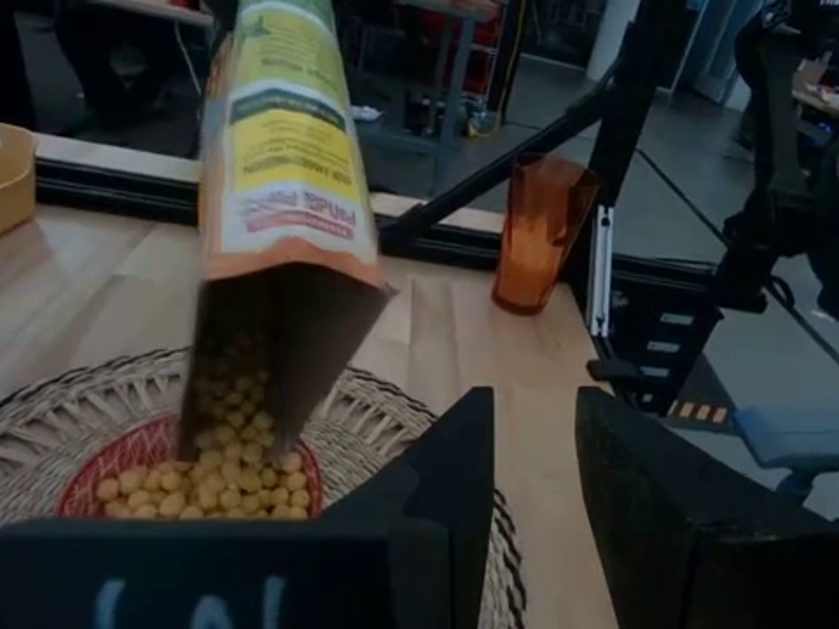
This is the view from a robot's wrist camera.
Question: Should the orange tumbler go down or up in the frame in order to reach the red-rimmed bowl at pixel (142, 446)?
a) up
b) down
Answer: b

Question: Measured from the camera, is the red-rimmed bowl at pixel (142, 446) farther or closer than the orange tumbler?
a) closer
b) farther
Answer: a

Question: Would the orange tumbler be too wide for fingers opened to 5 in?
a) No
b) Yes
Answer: a

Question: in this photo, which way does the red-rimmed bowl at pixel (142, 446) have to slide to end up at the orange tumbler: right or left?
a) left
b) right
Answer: b

